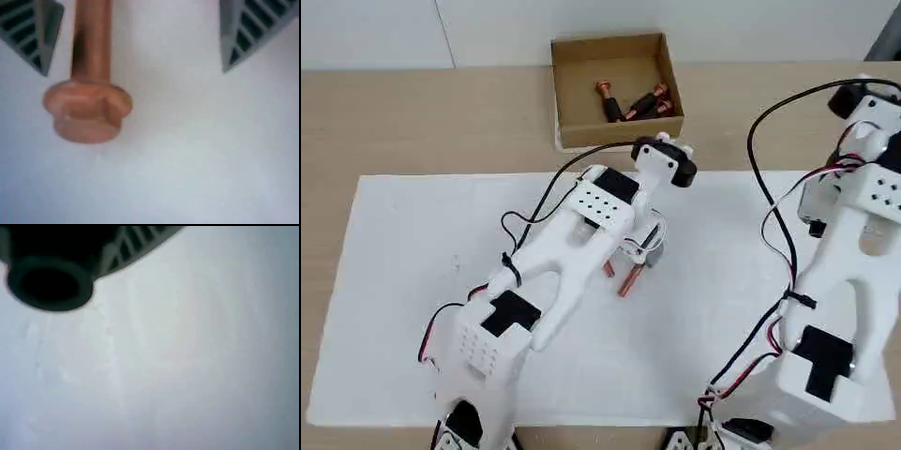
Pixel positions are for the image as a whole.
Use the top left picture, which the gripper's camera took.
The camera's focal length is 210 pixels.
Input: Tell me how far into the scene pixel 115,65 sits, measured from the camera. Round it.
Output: 13 centimetres
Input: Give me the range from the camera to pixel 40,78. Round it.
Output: 14 centimetres
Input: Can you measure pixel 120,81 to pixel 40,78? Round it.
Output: 5 centimetres
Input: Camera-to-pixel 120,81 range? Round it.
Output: 14 centimetres
